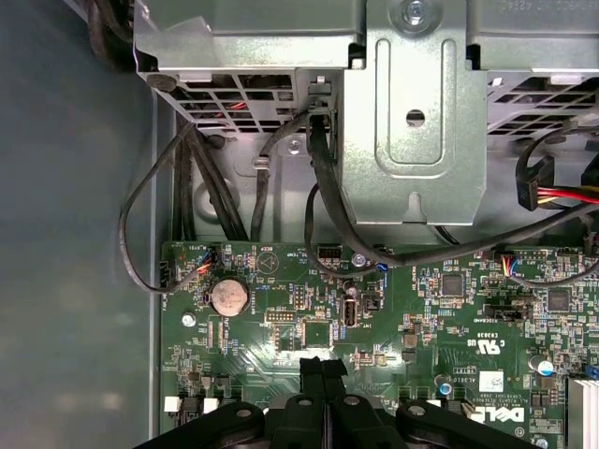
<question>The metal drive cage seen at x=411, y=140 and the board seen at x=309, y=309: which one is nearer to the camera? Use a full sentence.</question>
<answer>Between the board seen at x=309, y=309 and the metal drive cage seen at x=411, y=140, the nearer to the camera turns out to be the metal drive cage.</answer>
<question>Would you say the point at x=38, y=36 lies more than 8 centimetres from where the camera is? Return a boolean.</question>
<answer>True</answer>
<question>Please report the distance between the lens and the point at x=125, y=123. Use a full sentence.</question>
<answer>The point at x=125, y=123 sits 17.3 centimetres from the camera.</answer>
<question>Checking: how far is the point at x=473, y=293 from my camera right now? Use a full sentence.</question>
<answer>The point at x=473, y=293 appears at a camera distance of 20.3 centimetres.</answer>
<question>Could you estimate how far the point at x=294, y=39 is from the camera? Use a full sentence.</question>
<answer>The point at x=294, y=39 sits 12.7 centimetres from the camera.</answer>
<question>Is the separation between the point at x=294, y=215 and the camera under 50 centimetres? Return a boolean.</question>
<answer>True</answer>
